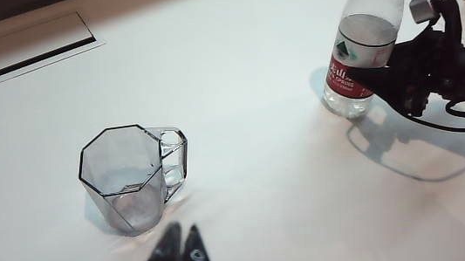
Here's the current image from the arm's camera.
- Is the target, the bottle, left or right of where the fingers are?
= right
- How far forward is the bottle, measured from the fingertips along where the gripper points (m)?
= 0.344
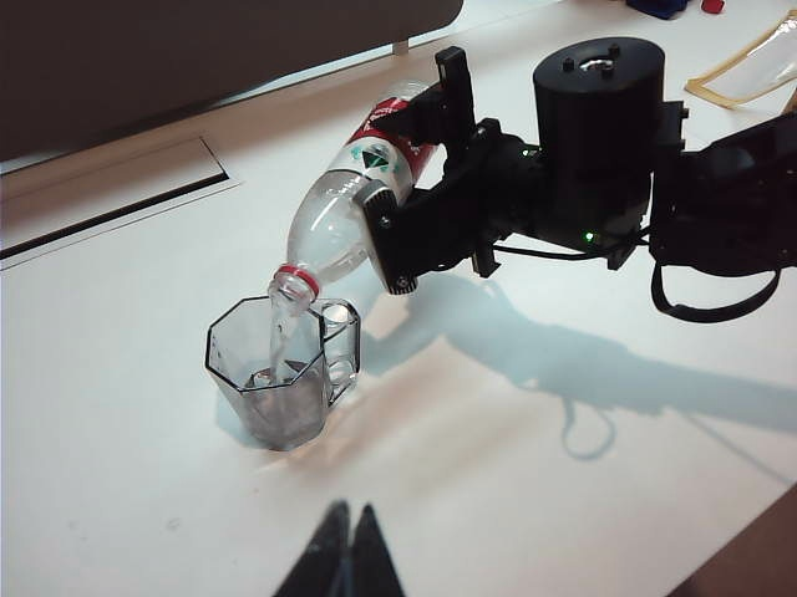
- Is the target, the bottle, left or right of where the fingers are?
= left
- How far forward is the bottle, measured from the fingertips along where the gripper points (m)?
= 0.282
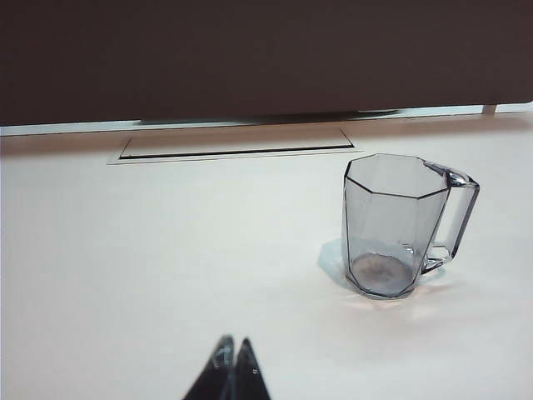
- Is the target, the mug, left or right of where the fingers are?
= right
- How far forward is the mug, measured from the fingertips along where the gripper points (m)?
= 0.170
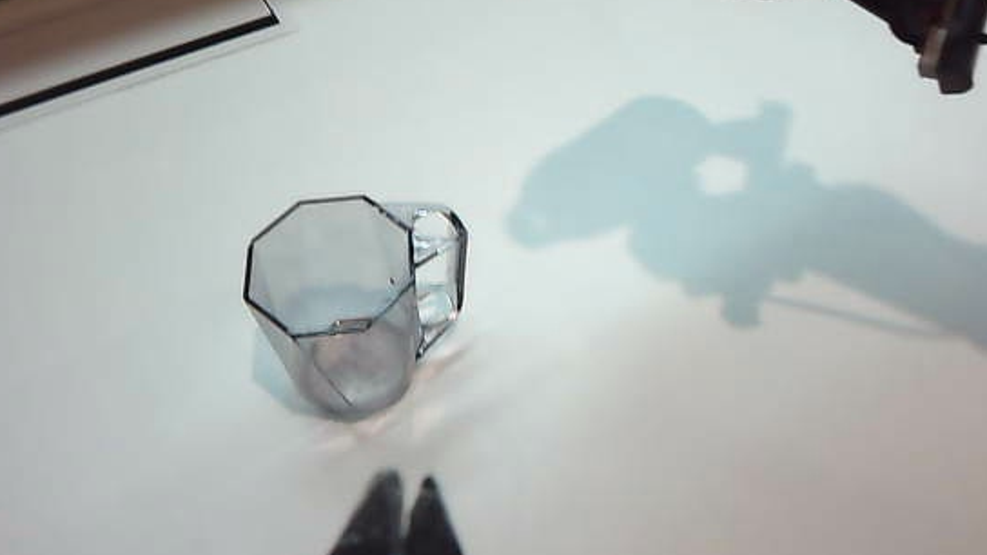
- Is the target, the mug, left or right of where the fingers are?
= left
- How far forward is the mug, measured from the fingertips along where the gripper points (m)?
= 0.308
